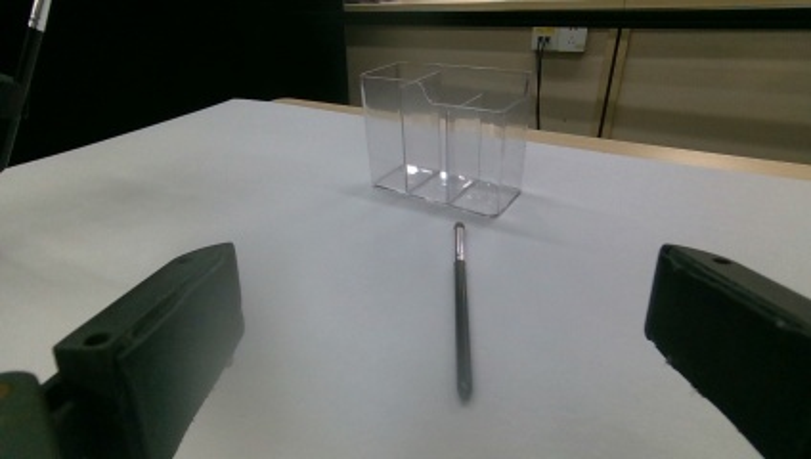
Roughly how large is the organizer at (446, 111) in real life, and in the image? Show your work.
Actual span ≈ 13.4 cm
Opposite edges: (365, 132), (525, 144)
Span in the image = √((525 - 365)² + (144 - 132)²) = 160 px
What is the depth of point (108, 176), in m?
0.44
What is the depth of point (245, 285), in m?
0.27
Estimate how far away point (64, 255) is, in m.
0.32
